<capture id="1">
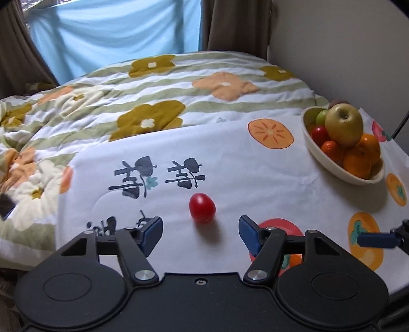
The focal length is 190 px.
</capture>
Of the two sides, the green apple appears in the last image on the right.
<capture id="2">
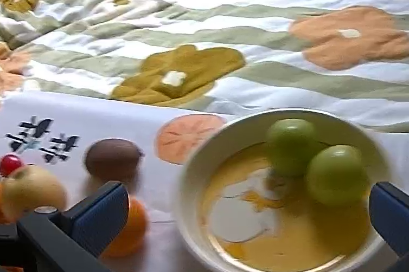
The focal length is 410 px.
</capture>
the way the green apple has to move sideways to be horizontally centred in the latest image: left.
